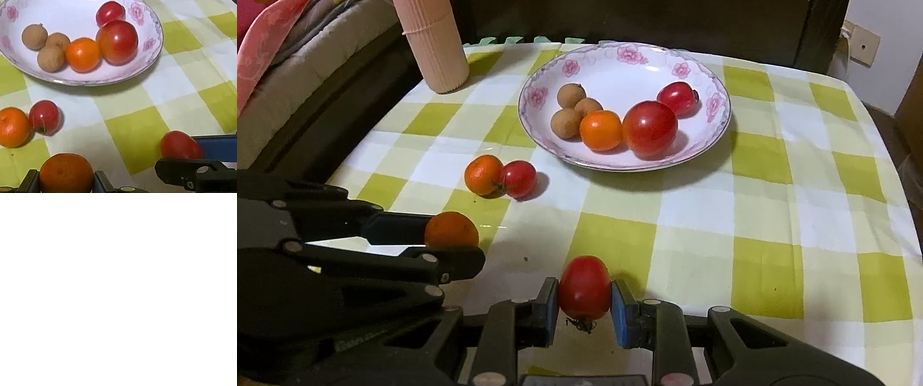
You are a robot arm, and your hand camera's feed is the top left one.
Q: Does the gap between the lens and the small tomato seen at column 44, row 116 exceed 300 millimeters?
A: No.
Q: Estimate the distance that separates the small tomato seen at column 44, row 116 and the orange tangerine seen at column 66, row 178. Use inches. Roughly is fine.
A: 3 inches.
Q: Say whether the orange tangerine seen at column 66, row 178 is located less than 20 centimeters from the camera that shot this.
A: Yes.
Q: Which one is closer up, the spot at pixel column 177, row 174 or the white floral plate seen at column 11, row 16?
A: The spot at pixel column 177, row 174.
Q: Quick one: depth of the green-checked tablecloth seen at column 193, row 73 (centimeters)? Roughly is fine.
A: 30 centimeters.
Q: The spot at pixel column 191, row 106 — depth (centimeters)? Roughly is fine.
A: 27 centimeters.
